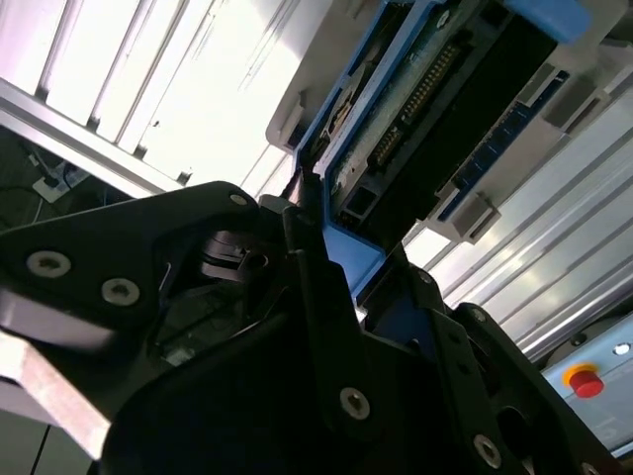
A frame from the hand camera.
Between the point at (350, 245) and the point at (64, 172), the more distant from the lens is the point at (64, 172).
A string stretched from the point at (350, 245) to the point at (64, 172) would measure 131 cm.
The point at (494, 220) lies at roughly 33 cm from the camera.
The point at (510, 310) and the point at (357, 188) are 38 cm apart.
From the viewpoint of this photo, the point at (117, 326) is 6 cm away.
Comparing how far the point at (357, 188) and the point at (510, 310) are from the camera, the nearer is the point at (357, 188).
Looking through the camera, the point at (406, 299) is about 11 cm away.
The point at (494, 220) and the point at (117, 326) are 32 cm apart.
